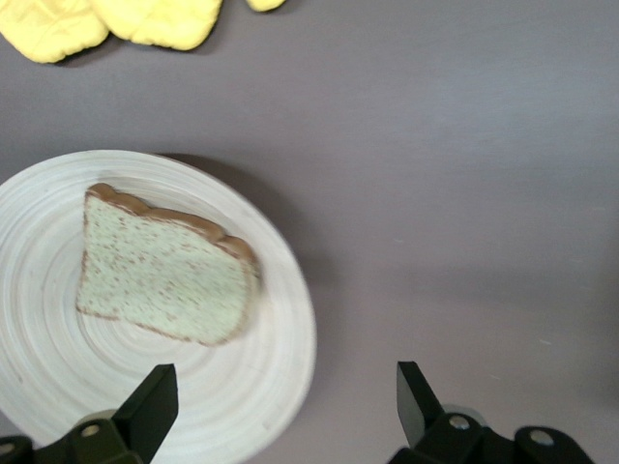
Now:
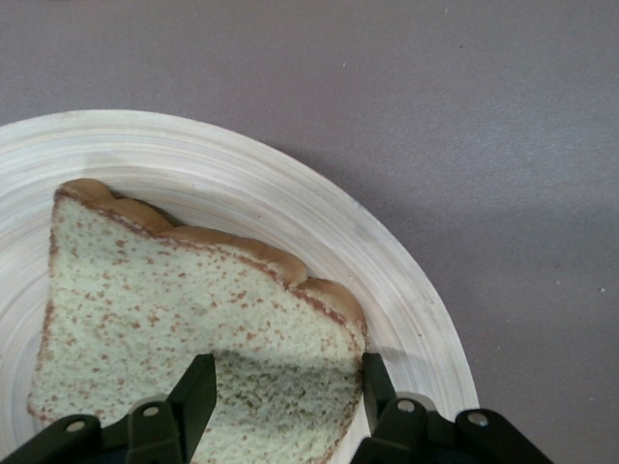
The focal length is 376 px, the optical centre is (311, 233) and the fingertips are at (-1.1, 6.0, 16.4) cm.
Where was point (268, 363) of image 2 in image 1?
[203, 281]
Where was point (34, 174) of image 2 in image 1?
[70, 181]
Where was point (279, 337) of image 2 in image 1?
[207, 267]
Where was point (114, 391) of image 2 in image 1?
[123, 297]
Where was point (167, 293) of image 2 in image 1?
[148, 245]
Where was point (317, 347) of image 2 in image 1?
[227, 272]
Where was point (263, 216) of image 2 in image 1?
[196, 202]
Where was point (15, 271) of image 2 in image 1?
[61, 232]
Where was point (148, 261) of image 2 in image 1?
[136, 228]
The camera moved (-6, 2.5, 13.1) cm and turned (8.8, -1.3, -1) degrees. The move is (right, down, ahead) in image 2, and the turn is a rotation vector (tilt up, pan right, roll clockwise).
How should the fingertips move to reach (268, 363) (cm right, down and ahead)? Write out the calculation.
In image 1: (203, 281)
Lens distortion: small
Without the rotation = (203, 281) rotated by (-8.8, 1.3, 1) degrees = (208, 339)
Parallax in x = 208 - 268 = -60 px
Pixels from centre = 208 - 311 = -103 px
Depth = (focal length * move right - pixels from centre * move ahead) / parallax = (376 * (-6) - (-103) * 13.1) / (-60) = (-2256 - (-1349.3)) / (-60) = -906.7 / (-60) = 15.1 cm
Right of the camera = (x - centre x) * depth / focal length = (268 - 311) * 15.1 / 376 = -1.7 cm
Down from the camera = (y - centre y) * depth / focal length = (363 - 233) * 15.1 / 376 = 5.2 cm
From the fingertips = (right, down, depth) - fingertips = (-1.7, 5.2, 15.1) - (-1.1, 6.0, 16.4) = (-0.6, -0.8, -1.3) cm
Between the fingers? yes
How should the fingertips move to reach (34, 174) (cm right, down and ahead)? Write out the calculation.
In image 1: (70, 181)
Lens distortion: small
Without the rotation = (70, 181) rotated by (-8.8, 1.3, 1) degrees = (85, 235)
Parallax in y = 235 - 174 = 61 px
Pixels from centre = 235 - 233 = 2 px
Depth = (focal length * move down - pixels from centre * move ahead) / parallax = (376 * 2.5 - 2 * 13.1) / 61 = (940 - 26.2) / 61 = 913.8 / 61 = 15.0 cm
Right of the camera ≈ -11.2 cm
Down from the camera ≈ -2.4 cm
From the fingertips = (right, down, depth) - fingertips = (-11.2, -2.4, 15.0) - (-1.1, 6.0, 16.4) = (-10.1, -8.4, -1.4) cm
Between the fingers? no
